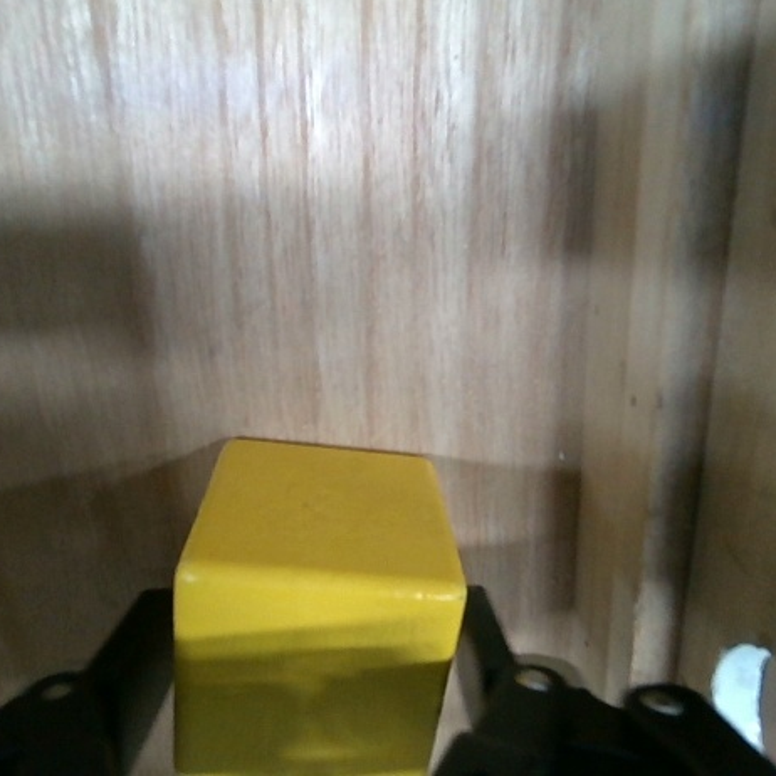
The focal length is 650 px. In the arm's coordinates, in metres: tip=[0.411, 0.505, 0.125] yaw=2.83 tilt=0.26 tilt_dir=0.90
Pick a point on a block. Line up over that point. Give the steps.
Block: at (318, 617)
Going straight down, the gripper lands at: (314, 612)
Error right in the image ~ 0.008 m
Error up in the image ~ 0.032 m
Image right, in the arm's axes = (cos(yaw), sin(yaw)) = (cos(2.83), sin(2.83)) = (-0.952, 0.307)
Image up, in the arm's axes = (-sin(yaw), cos(yaw)) = (-0.307, -0.952)
Move = error right * image right + error up * image up = 0.008 * (-0.952, 0.307) + 0.032 * (-0.307, -0.952) = (-0.017, -0.028) m
Target = tip + move = (0.411, 0.505) + (-0.017, -0.028) = (0.394, 0.477) m
Distance to move = sqrt((-0.017)**2 + (-0.028)**2) = 0.033 m
Already lined up (within 0.02 m)? 0.033 >= 0.02, so no
